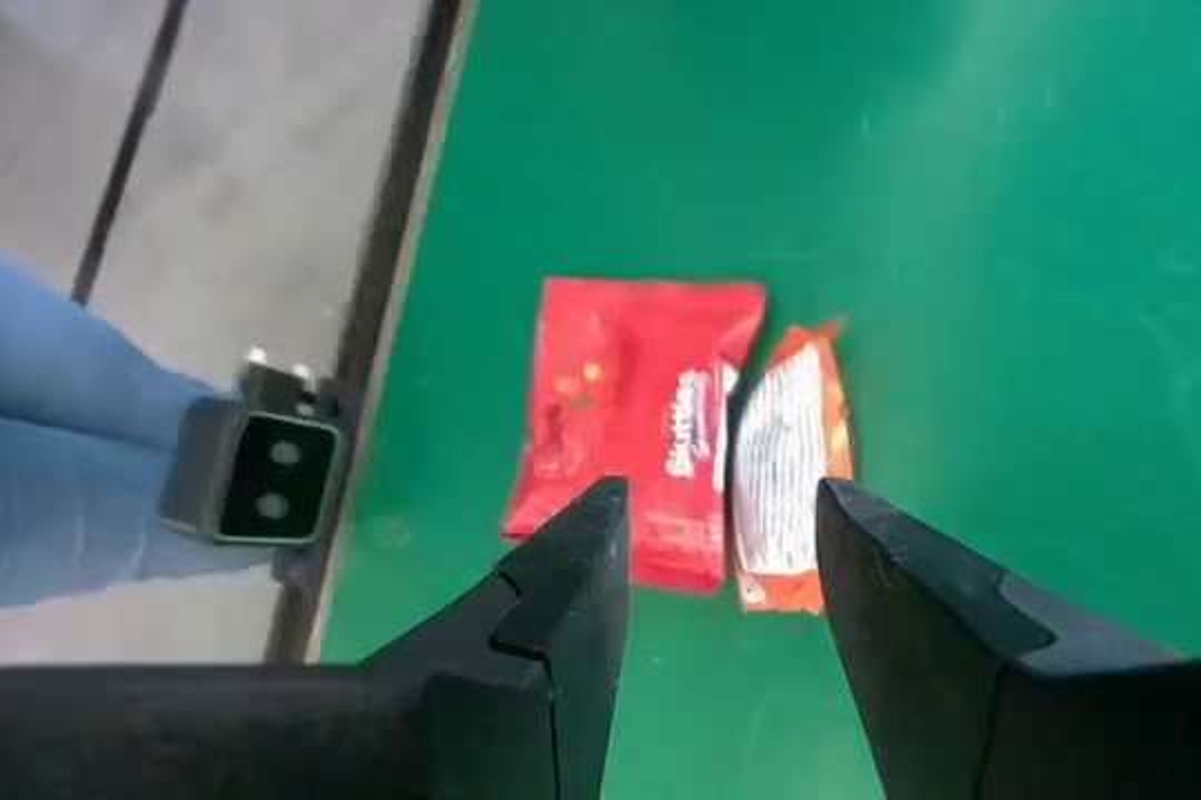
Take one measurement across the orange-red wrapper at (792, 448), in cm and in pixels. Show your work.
Actual size ≈ 8.4 cm
Endpoints: (792, 327), (792, 612)
Size in pixels = 612 - 327 = 285 px
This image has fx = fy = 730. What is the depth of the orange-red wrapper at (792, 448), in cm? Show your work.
Depth = focal length * actual size / size in pixels = 730 * 8.4 / 285 = 21.5 cm
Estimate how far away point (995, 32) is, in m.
0.223
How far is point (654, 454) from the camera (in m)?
0.214
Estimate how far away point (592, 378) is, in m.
0.233
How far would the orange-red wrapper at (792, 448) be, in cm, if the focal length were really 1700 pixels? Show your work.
Depth = focal length * actual size / size in pixels = 1700 * 8.4 / 285 = 50.1 cm
